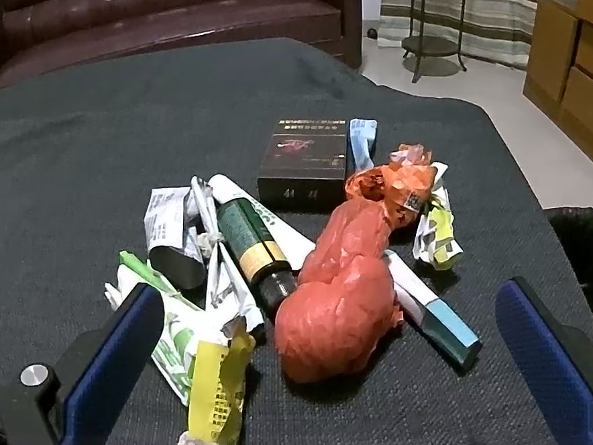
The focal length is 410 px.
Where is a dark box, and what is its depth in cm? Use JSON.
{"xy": [306, 158], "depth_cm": 27.3}
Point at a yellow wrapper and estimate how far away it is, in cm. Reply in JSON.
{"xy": [215, 419], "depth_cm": 14.1}
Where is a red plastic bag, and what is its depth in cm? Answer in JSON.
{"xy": [339, 305], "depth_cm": 16.2}
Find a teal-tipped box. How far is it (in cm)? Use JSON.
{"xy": [433, 315], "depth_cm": 17.8}
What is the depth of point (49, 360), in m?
0.16
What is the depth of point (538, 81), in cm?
157.8
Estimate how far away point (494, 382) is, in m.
0.16
